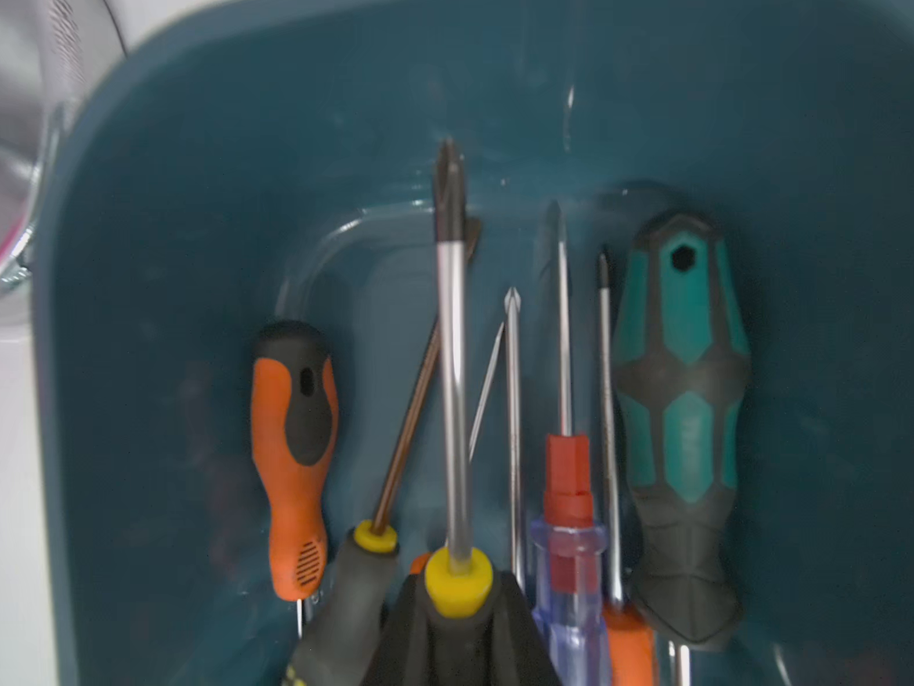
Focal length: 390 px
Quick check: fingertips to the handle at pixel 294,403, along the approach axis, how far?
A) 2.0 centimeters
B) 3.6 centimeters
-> B
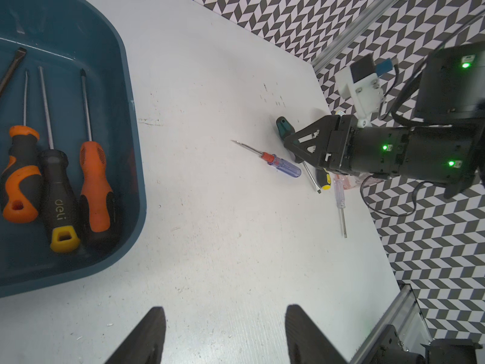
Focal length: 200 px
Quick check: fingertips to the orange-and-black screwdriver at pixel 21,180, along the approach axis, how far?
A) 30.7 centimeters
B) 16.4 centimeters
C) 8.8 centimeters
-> C
